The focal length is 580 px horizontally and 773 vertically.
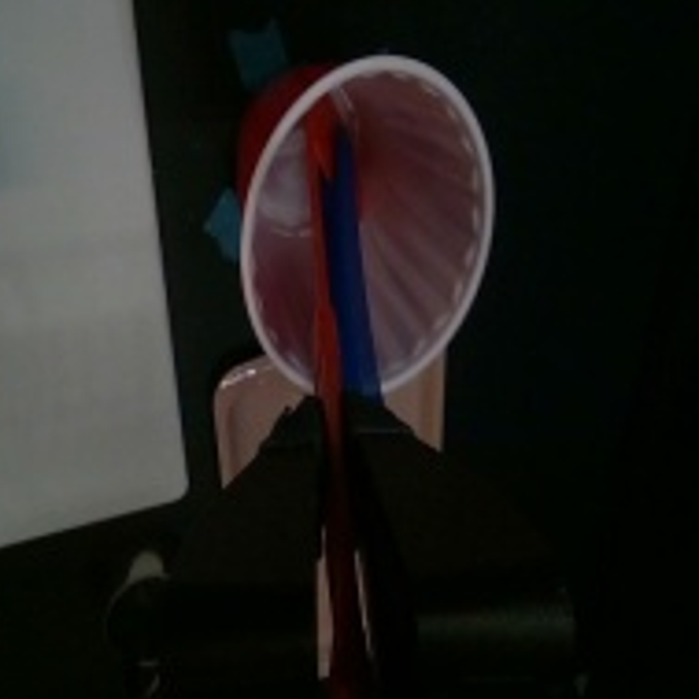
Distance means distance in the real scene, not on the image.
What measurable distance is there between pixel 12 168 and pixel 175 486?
167 millimetres

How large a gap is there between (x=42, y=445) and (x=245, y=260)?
186 mm

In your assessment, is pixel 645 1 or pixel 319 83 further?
pixel 645 1

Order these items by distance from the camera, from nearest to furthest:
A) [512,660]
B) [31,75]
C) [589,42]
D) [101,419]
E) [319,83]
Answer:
[512,660] → [319,83] → [31,75] → [101,419] → [589,42]

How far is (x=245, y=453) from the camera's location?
0.365m

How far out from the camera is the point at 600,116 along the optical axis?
37.6cm

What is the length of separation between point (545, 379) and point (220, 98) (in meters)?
0.283

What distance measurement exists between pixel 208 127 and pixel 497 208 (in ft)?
0.605

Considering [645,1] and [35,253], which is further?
[645,1]

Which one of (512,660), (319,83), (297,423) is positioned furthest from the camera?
(319,83)

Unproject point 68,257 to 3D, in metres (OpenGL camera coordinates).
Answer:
(-0.143, 0.035, -0.282)

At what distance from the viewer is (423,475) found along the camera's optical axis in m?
0.098

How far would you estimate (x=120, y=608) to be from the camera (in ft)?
1.150

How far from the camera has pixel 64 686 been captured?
0.378m

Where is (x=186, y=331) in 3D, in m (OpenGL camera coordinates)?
(-0.093, 0.008, -0.323)

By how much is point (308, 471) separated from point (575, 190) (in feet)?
1.118

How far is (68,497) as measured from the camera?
12.96 inches

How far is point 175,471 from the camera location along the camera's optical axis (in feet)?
1.150

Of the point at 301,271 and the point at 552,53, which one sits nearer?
the point at 301,271

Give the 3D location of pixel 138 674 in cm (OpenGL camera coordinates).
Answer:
(-13.3, -15.4, -35.4)

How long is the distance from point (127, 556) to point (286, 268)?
0.191 m

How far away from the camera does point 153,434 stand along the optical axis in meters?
0.336

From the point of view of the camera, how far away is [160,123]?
27.9 centimetres
